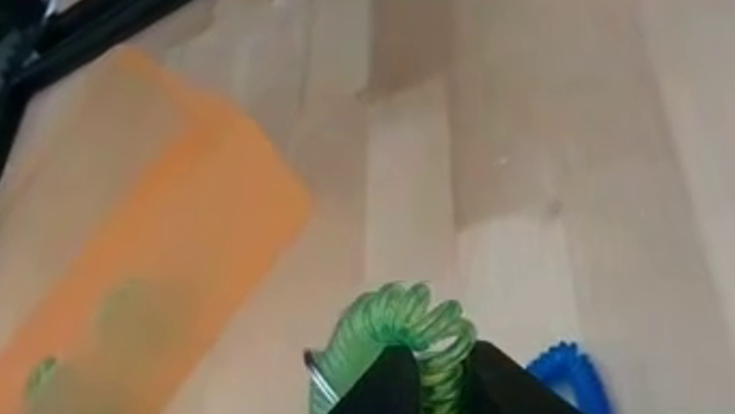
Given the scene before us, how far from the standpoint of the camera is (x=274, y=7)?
19.48 inches

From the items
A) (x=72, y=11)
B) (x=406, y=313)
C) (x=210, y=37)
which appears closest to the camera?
(x=406, y=313)

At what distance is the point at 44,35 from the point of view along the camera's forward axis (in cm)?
66.1

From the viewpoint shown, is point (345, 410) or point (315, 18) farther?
point (315, 18)

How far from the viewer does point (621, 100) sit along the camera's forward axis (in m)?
0.29

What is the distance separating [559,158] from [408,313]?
0.20 meters

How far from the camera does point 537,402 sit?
0.08 metres

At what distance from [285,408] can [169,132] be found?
245mm

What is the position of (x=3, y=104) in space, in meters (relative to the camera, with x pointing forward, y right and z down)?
(0.647, -0.337, -0.094)

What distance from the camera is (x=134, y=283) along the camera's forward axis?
314 millimetres

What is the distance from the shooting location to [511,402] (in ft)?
0.27

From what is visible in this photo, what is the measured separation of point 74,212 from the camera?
1.519ft

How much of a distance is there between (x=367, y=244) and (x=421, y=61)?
4.35 inches

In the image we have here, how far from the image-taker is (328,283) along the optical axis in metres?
0.33

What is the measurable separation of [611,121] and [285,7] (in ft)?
0.88

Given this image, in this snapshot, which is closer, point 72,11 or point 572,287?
point 572,287

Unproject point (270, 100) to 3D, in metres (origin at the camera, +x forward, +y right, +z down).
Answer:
(0.437, -0.060, -0.065)

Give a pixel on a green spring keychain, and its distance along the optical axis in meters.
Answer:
(404, 337), 0.112 meters
